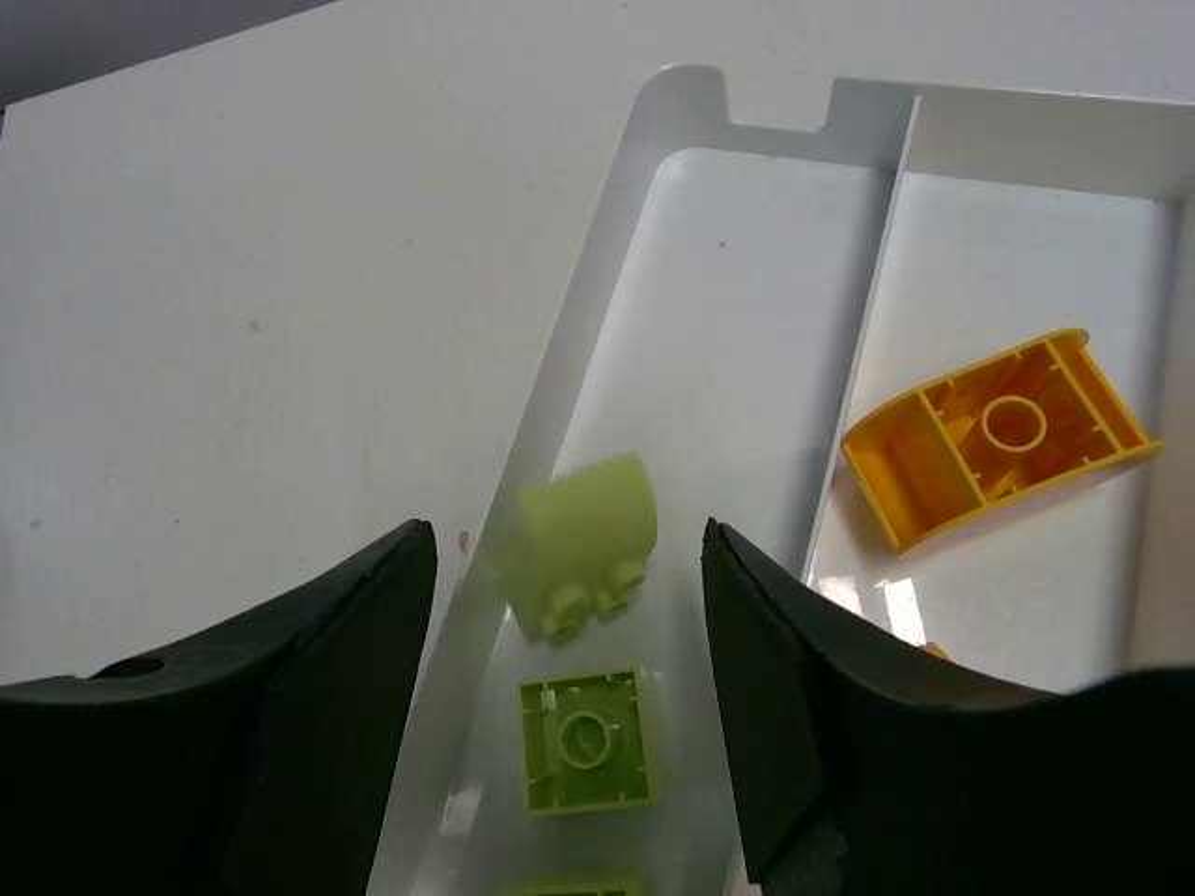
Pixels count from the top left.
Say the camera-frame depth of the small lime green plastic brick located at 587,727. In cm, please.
18.0 centimeters
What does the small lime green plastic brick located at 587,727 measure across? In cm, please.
3.1 centimeters
